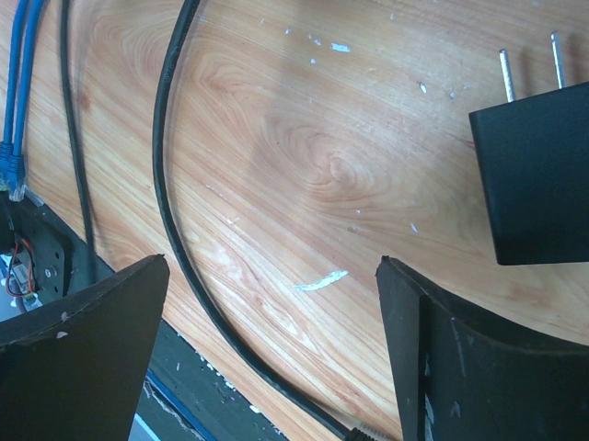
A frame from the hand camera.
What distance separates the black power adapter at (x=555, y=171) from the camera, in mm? The depth is 115 millimetres.
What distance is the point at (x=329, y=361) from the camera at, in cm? It's about 20.6 centimetres away.
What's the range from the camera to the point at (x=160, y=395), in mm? 308 millimetres.
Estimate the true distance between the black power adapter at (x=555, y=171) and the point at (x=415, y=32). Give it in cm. Just about 6.8 centimetres.
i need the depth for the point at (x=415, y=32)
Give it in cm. Roughly 14.3 centimetres.
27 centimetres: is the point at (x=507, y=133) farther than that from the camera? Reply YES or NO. NO
